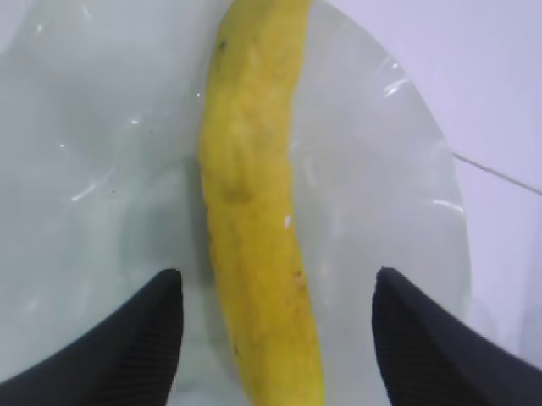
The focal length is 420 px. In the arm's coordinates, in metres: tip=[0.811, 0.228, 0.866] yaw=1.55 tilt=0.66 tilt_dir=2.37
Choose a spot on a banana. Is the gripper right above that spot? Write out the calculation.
Banana: at (255, 69)
Going straight down, the gripper lands at: (188, 271)
Error right in the picture ≈ 0.013 m
Error up in the picture ≈ 0.086 m
Picture right, in the arm's axes = (cos(yaw), sin(yaw)) = (cos(1.55), sin(1.55)) = (0.021, 1.000)
Picture up, in the arm's axes = (-sin(yaw), cos(yaw)) = (-1.000, 0.021)
Move = error right × picture right + error up × picture up = 0.013 × (0.021, 1.000) + 0.086 × (-1.000, 0.021) = (-0.086, 0.015) m
Target = tip + move = (0.811, 0.228) + (-0.086, 0.015) = (0.725, 0.243) m
Distance to move = √((-0.086)² + 0.015²) = 0.087 m
Lined up (within 0.02 m)? 0.087 ≥ 0.02, so no
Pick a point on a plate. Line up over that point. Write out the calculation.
Plate: at (102, 78)
Going straight down, the gripper lands at: (188, 271)
Error right in the picture ≈ -0.042 m
Error up in the picture ≈ 0.085 m
Picture right, in the arm's axes = (cos(yaw), sin(yaw)) = (cos(1.55), sin(1.55)) = (0.021, 1.000)
Picture up, in the arm's axes = (-sin(yaw), cos(yaw)) = (-1.000, 0.021)
Move = error right × picture right + error up × picture up = -0.042 × (0.021, 1.000) + 0.085 × (-1.000, 0.021) = (-0.086, -0.040) m
Target = tip + move = (0.811, 0.228) + (-0.086, -0.040) = (0.725, 0.188) m
Distance to move = √((-0.086)² + (-0.040)²) = 0.095 m
Lined up already (within 0.02 m)? 0.095 ≥ 0.02, so no
